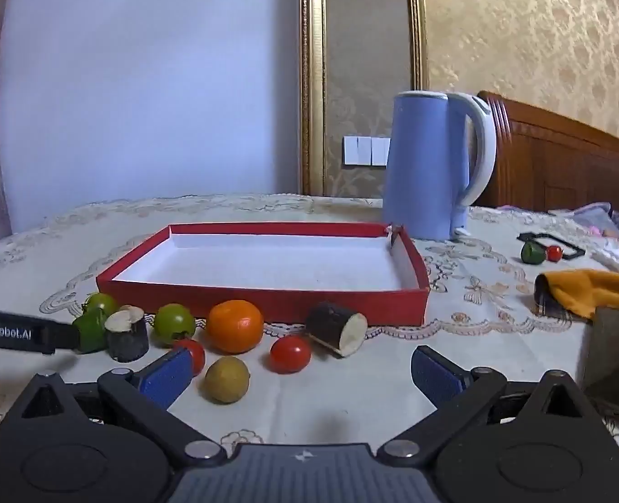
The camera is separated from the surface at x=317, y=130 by 0.964 m.
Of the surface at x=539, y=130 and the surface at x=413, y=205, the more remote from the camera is the surface at x=539, y=130.
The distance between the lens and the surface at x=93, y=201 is 1.032 m.
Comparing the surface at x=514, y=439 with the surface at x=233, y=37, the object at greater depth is the surface at x=233, y=37.
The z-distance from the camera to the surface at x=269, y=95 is 1.010 m.
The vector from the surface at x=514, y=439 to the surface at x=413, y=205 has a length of 0.475 m.
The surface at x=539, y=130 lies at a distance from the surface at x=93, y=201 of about 1.664 m.
